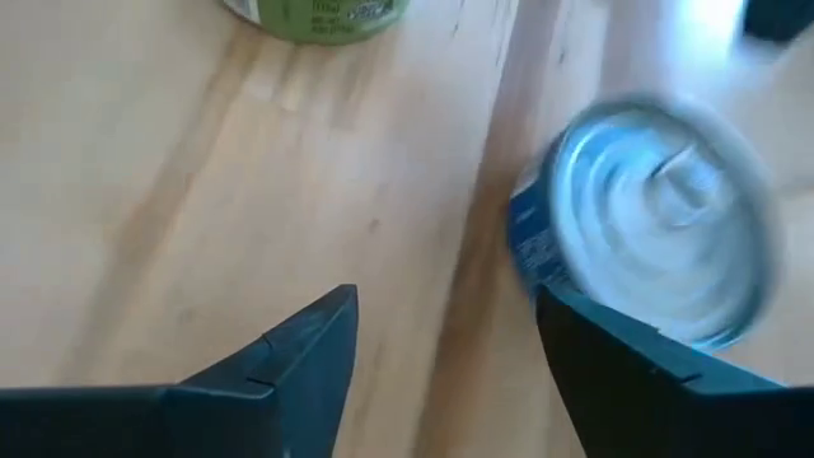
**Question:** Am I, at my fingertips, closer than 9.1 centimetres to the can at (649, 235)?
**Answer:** Yep.

